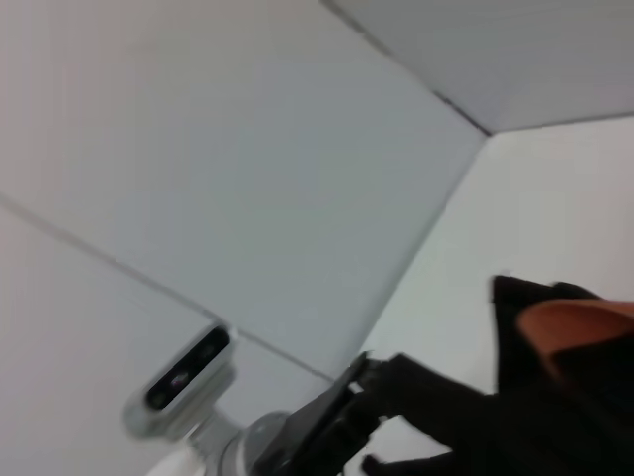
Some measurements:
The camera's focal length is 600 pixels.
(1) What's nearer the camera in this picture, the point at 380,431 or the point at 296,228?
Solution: The point at 380,431
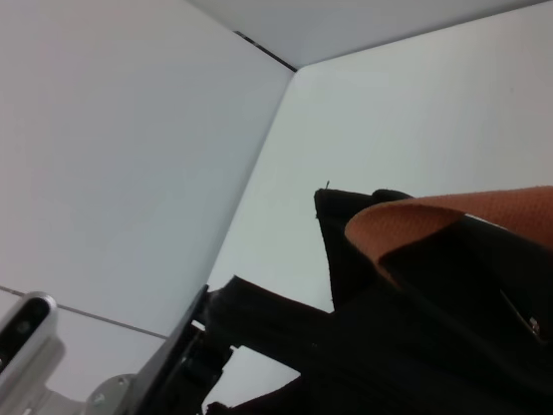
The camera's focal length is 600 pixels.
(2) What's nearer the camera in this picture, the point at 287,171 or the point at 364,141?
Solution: The point at 364,141
